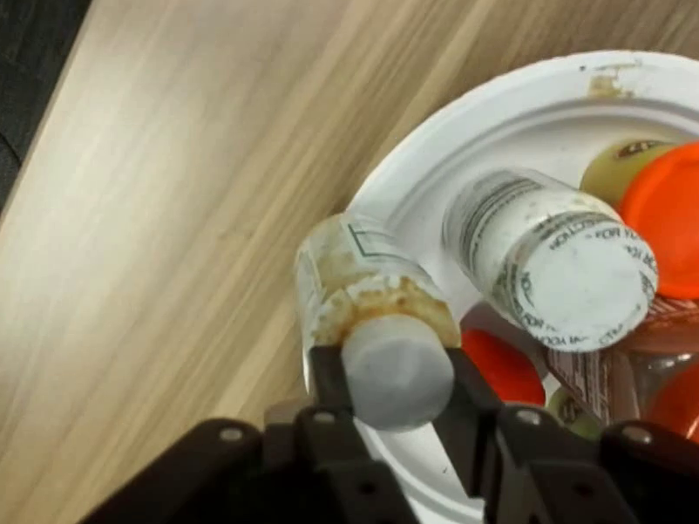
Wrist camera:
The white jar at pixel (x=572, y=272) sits 7 in from the camera.
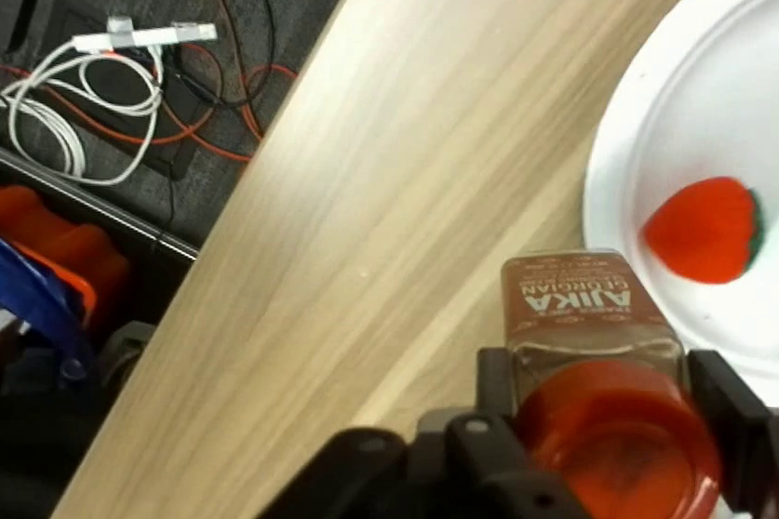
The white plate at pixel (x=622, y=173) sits 11 in from the camera.
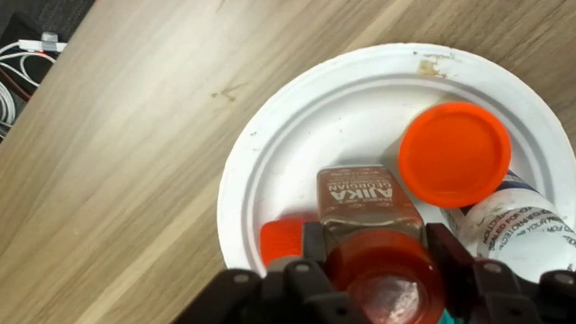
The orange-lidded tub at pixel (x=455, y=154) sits 7 in from the camera.
